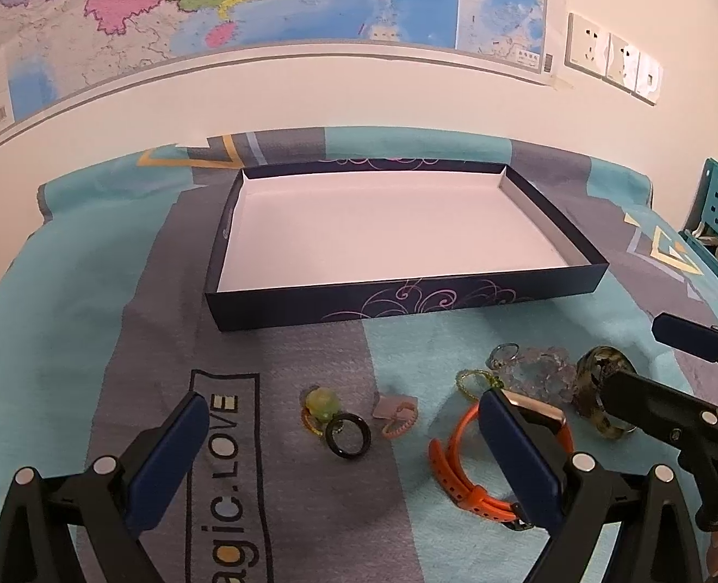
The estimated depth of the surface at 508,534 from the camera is 0.112 meters.
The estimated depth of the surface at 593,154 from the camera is 0.426 meters.
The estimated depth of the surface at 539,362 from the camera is 0.178 meters.
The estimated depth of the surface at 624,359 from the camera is 0.166 meters.
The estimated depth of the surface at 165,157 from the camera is 0.340 meters.
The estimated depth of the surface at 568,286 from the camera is 0.223 meters.
